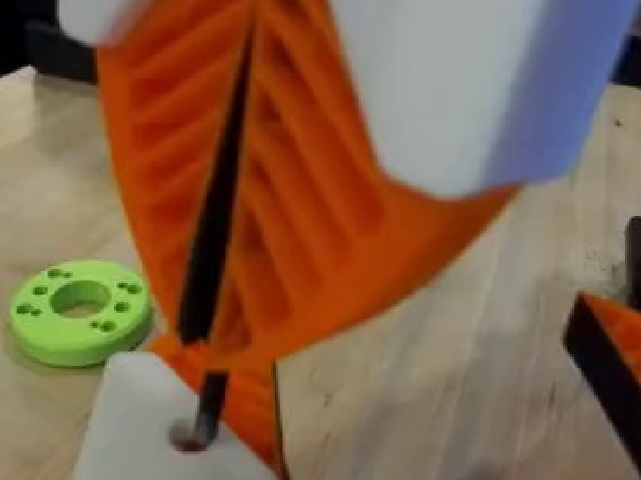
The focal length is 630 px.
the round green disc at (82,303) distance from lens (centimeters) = 42.9
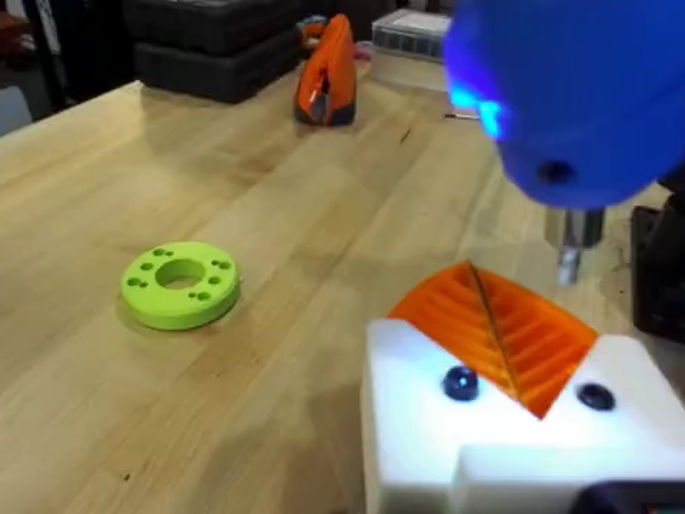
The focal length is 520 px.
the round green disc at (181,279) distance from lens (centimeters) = 42.5
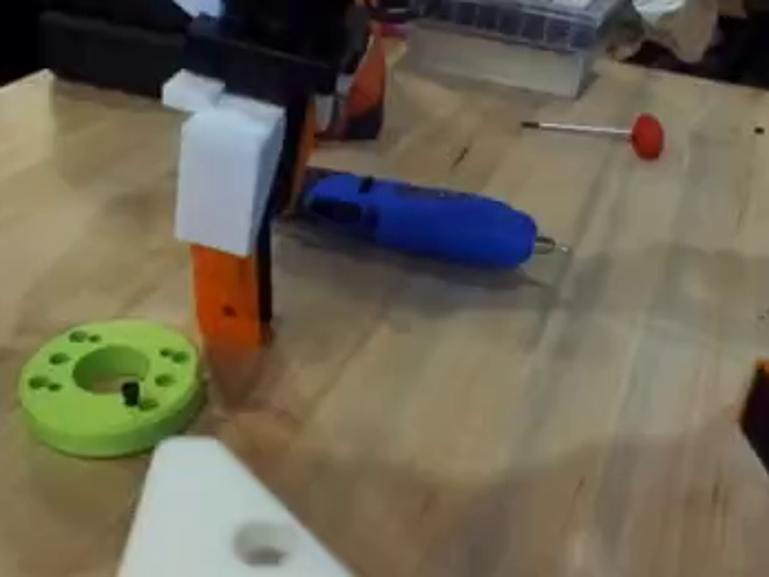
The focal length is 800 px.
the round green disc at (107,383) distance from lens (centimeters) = 42.2
